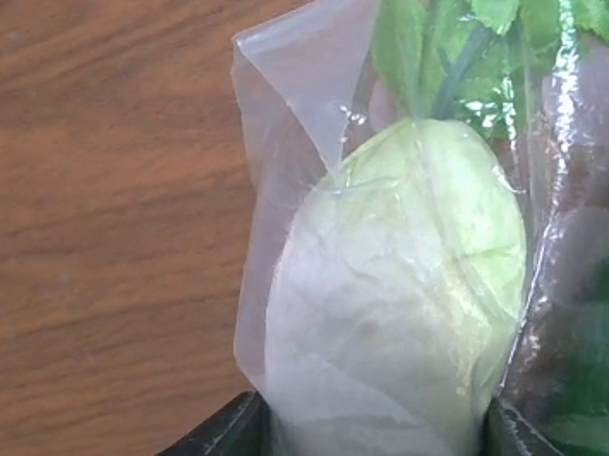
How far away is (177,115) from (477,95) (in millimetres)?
79

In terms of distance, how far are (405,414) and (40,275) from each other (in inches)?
4.85

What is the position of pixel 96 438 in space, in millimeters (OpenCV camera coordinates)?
(-61, 63, 205)

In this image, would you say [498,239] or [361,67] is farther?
[361,67]

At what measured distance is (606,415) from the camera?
133 mm

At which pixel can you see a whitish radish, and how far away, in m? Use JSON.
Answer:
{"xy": [395, 278], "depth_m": 0.122}

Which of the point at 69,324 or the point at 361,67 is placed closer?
the point at 361,67

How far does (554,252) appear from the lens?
0.148 meters

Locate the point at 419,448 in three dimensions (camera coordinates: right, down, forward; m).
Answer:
(0.022, 0.043, 0.124)

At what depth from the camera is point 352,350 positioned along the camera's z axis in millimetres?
125

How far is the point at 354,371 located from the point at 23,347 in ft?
0.402

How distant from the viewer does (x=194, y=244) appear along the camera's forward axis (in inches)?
7.36

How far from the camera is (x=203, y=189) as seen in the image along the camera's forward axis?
184 mm

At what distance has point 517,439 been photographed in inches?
4.25

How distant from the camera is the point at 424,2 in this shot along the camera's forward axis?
0.497 ft

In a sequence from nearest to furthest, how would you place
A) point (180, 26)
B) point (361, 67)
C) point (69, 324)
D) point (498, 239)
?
point (498, 239) → point (361, 67) → point (180, 26) → point (69, 324)

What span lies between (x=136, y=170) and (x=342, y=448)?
9.8 centimetres

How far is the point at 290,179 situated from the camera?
17.4 cm
